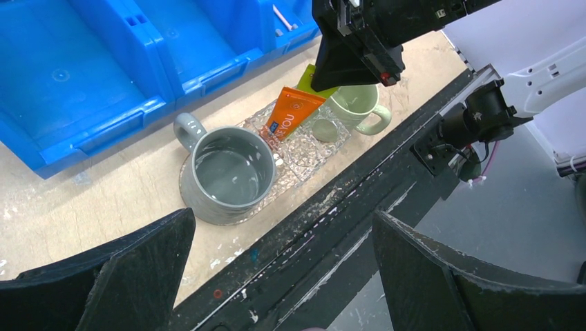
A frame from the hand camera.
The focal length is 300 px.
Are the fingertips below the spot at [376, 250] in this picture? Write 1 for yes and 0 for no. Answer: 0
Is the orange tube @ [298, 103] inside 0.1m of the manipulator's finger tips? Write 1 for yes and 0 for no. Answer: 0
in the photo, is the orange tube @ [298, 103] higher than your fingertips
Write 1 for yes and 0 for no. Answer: 1
